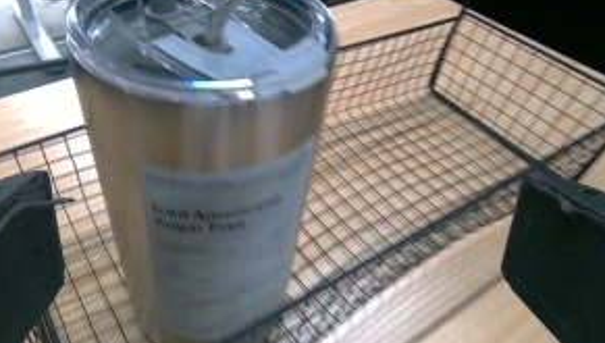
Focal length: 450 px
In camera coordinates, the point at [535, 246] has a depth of 8.7 cm.
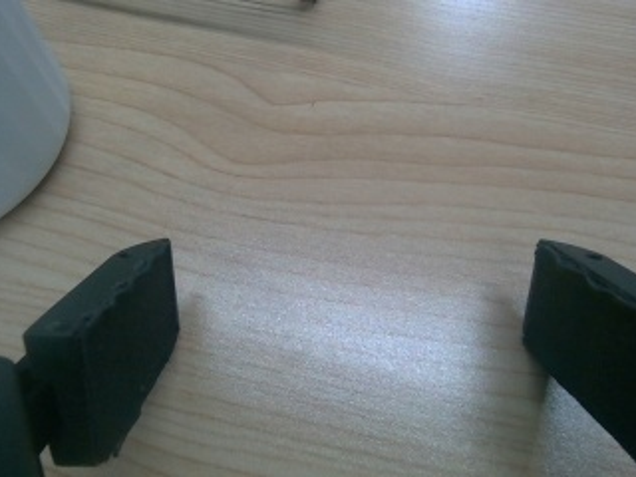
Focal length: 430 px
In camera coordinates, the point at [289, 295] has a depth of 10.6 cm.
